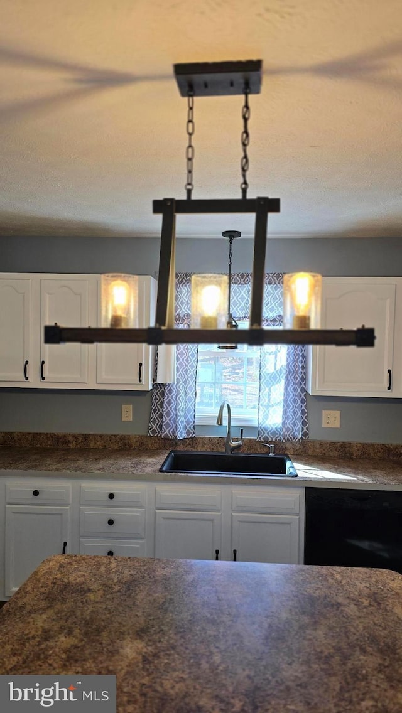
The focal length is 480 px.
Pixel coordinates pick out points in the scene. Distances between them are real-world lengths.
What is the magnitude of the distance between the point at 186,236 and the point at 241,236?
1.33 ft

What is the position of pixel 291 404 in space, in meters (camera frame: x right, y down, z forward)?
(0.64, 0.34, 3.41)

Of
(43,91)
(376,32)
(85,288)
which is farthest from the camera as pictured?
(85,288)

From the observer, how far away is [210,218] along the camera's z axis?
9.70ft

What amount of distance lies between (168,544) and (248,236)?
2.12 meters

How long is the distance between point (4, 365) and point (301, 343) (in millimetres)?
2654

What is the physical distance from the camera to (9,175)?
2.25 meters

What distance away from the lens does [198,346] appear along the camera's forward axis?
3.55m

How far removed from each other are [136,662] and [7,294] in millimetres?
2622

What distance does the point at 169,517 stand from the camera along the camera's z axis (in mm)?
2914

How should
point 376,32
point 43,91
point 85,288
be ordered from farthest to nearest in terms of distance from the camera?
1. point 85,288
2. point 43,91
3. point 376,32

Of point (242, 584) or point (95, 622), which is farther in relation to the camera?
point (242, 584)

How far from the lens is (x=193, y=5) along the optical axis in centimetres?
107

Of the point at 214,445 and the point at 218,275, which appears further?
the point at 214,445

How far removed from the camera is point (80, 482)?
294 centimetres

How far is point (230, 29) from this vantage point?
115 centimetres

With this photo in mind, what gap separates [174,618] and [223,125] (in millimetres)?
1605

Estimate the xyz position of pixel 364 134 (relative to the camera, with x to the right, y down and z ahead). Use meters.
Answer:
(0.59, -0.80, 1.74)

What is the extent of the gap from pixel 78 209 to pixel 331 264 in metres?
1.76

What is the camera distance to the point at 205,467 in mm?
3395

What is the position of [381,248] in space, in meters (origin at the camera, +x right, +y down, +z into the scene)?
(1.26, -0.75, 3.36)

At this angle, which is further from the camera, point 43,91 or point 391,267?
point 391,267

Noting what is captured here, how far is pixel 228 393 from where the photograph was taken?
3.62 m
